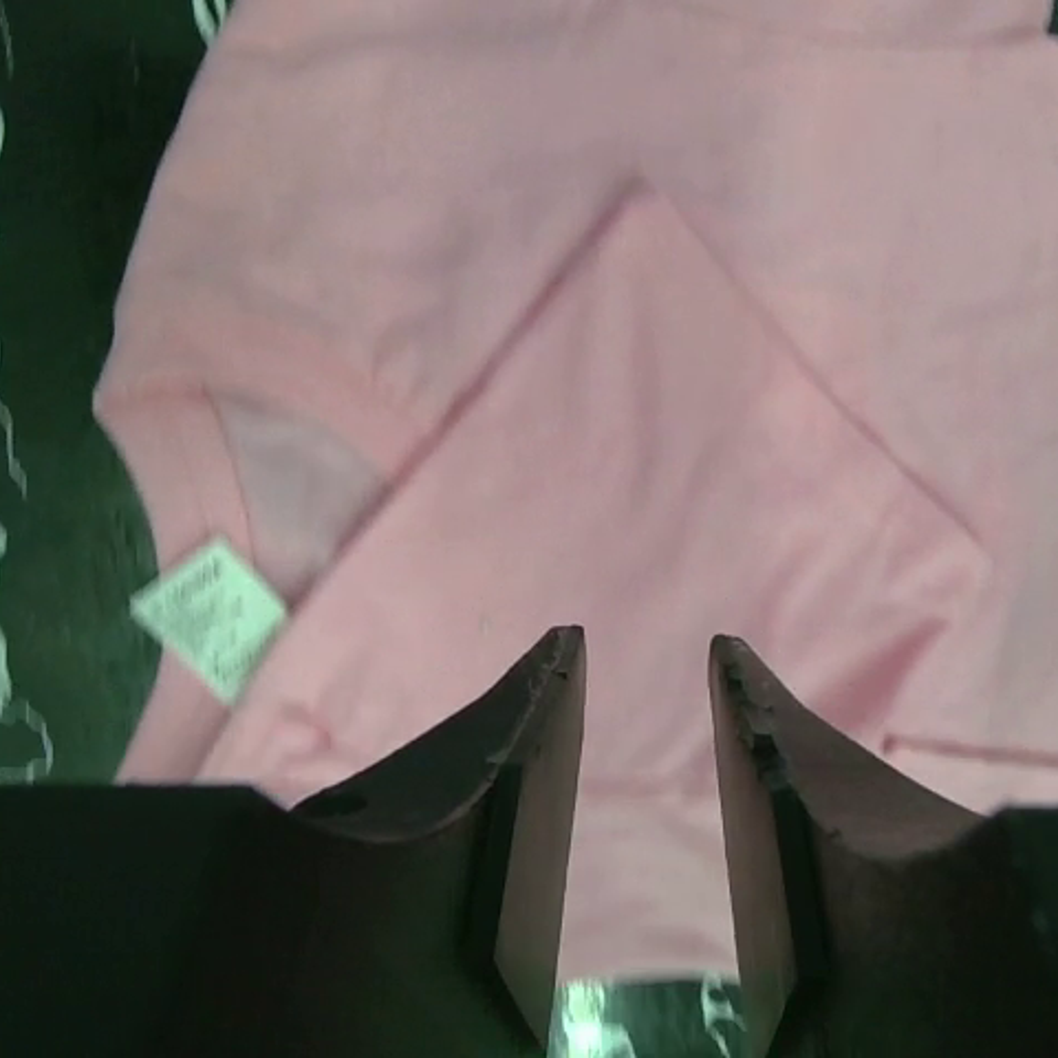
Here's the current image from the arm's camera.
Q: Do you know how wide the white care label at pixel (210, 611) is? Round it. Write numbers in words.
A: three centimetres
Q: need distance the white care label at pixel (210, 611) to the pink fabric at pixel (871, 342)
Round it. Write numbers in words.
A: twenty-two centimetres
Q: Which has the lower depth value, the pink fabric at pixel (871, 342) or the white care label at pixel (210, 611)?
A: the white care label
